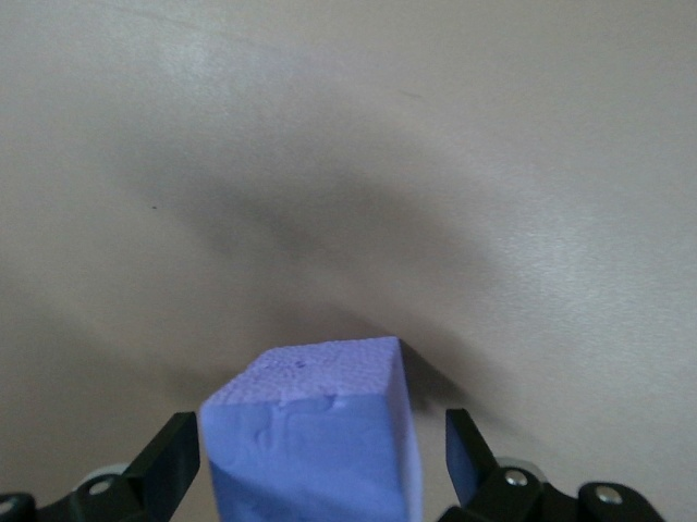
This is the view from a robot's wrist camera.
Query: I'd like to know which is nearer the camera: the purple block @ 310,447 or point 437,434.
Result: The purple block @ 310,447.
Query: What's the front-to-back distance from point 108,505 to point 347,112, relative to the camera?
Result: Approximately 2.7 in.
Query: What is the depth value of point 619,459?
Result: Approximately 6.2 in.
Query: Tell me if point 52,506 is farther away than point 97,123.
Result: No.
Query: The purple block @ 310,447 is how far from point 437,434?
Result: Approximately 2.9 in.
